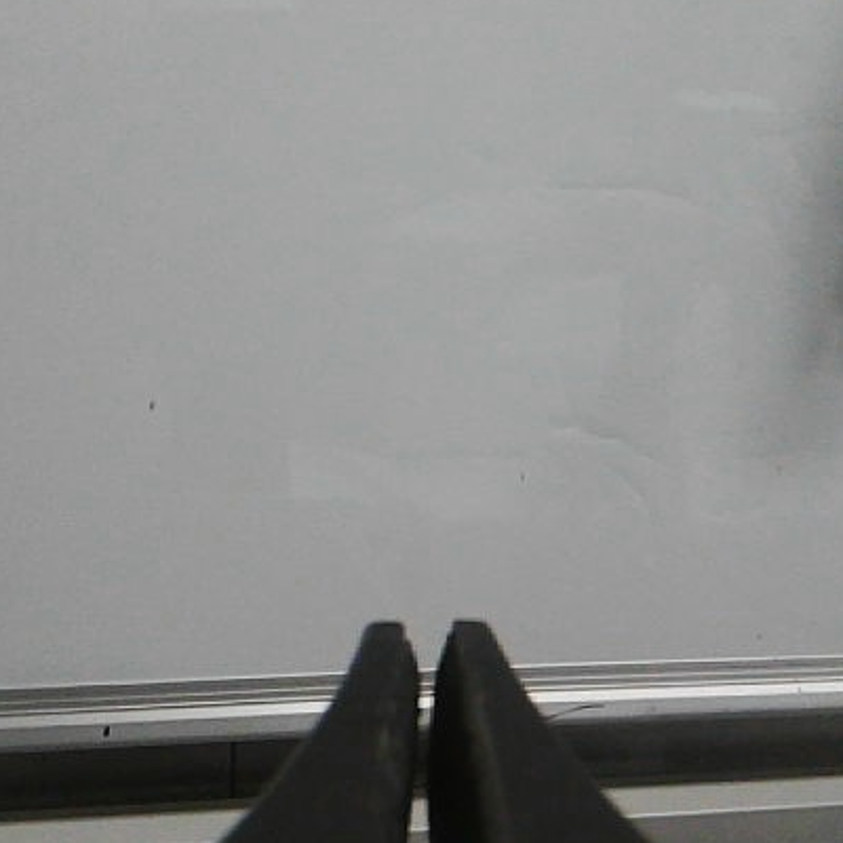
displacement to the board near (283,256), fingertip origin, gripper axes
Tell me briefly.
That's 1.4in left, 0.5in up and 6.7in forward.
